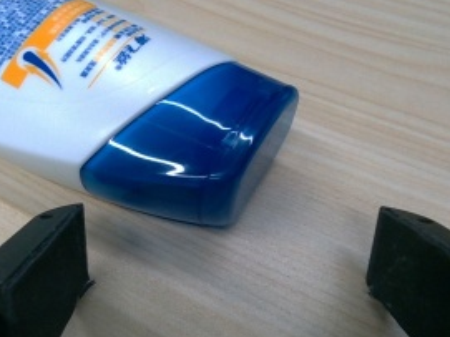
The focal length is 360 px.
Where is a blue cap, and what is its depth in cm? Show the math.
Pixel: (178, 168)
Endpoints: (153, 212), (227, 64)
Span in pixels = √((227 - 153)² + (212 - 64)²) = 165 px
True span ≈ 4.4 cm
Distance from the camera = focal length × true span / span in pixels = 360 × 4.4 / 165 = 9.6 cm
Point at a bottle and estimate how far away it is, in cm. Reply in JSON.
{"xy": [100, 100], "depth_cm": 9.4}
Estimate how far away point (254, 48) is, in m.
0.149
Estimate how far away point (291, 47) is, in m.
0.150
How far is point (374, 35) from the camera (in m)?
0.153
